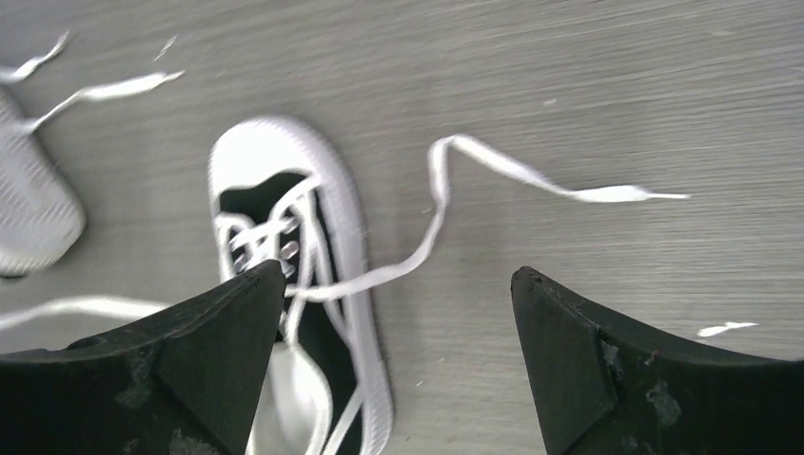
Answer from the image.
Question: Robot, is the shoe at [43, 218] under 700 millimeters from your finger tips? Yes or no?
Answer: Yes

